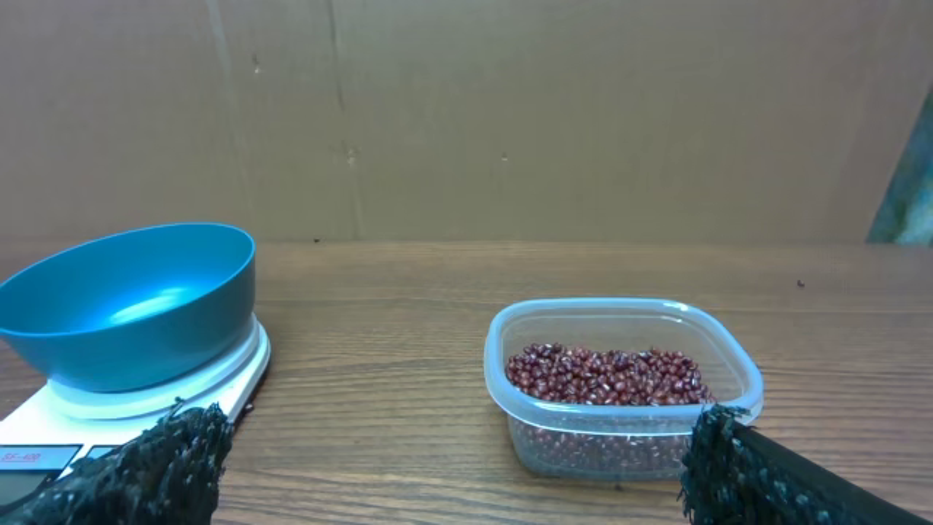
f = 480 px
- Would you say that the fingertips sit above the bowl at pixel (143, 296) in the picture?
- No.
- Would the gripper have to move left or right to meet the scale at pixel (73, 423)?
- I'd say left.
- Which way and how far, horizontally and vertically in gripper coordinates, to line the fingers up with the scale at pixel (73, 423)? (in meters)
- Move 0.264 meters left and 0.161 meters down.
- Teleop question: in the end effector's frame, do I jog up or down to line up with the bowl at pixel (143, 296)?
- Go down.
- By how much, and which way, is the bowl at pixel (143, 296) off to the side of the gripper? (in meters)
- From here, 0.281 meters left.
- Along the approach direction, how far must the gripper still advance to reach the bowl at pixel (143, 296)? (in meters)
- Around 0.287 meters forward.
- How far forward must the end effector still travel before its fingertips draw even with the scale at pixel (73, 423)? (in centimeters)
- 16.9 centimeters from the fingertips.
